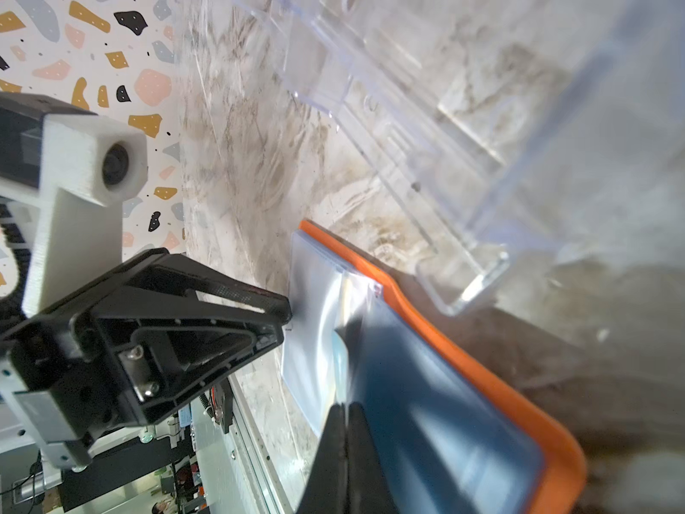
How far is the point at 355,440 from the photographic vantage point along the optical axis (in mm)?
76

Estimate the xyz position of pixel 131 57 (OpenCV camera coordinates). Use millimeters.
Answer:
(-370, -328, 509)

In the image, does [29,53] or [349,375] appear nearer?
[349,375]

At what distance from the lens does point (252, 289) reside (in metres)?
0.165

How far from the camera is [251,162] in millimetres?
230

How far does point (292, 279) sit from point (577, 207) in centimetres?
14.0

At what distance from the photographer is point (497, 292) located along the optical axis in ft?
0.261

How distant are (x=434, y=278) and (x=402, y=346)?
0.025m

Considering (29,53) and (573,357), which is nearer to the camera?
(573,357)

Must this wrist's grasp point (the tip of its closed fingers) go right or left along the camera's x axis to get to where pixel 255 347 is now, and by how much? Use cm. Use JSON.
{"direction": "left", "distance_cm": 4.6}

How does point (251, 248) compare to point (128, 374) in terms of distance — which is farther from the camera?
point (251, 248)

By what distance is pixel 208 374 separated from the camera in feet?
0.489

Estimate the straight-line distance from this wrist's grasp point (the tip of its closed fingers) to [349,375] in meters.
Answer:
0.033

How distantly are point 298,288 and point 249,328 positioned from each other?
0.034 m

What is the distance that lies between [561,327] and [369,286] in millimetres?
64

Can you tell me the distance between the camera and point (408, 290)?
0.349ft

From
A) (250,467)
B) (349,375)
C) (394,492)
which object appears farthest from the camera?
(250,467)

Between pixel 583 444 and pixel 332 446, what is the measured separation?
6.0 centimetres

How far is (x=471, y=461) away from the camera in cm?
7.9

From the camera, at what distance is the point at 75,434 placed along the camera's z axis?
12.4cm

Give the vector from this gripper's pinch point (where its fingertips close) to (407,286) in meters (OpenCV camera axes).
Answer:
(0.024, -0.039, 0.012)

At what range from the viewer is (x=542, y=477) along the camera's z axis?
0.214ft

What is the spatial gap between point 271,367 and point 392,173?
0.616 feet

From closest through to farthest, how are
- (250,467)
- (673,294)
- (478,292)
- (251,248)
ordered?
1. (673,294)
2. (478,292)
3. (251,248)
4. (250,467)

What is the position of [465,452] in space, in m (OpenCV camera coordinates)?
(0.034, 0.051, 0.080)

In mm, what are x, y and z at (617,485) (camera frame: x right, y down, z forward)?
(60, 47, 62)

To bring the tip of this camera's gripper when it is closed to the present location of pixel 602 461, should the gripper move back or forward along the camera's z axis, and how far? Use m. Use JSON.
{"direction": "back", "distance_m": 0.031}
